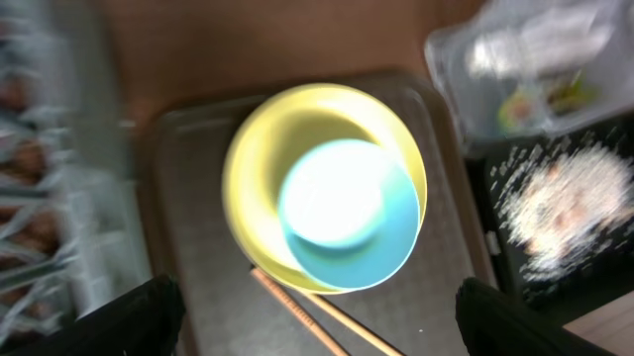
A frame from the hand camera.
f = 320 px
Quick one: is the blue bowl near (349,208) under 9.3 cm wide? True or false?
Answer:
false
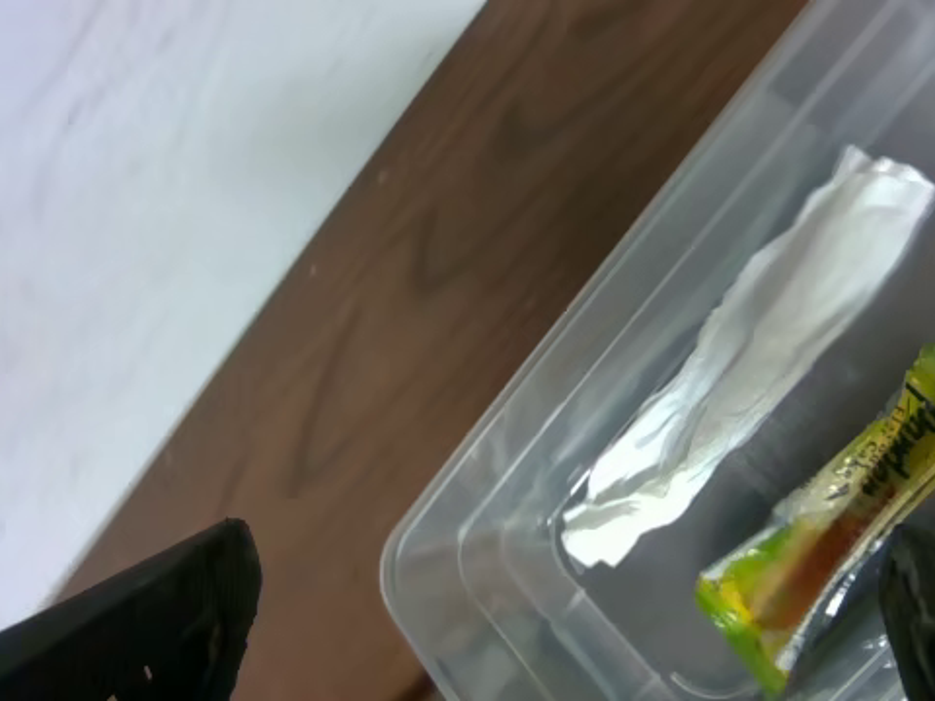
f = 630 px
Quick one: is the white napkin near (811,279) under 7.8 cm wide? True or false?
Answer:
true
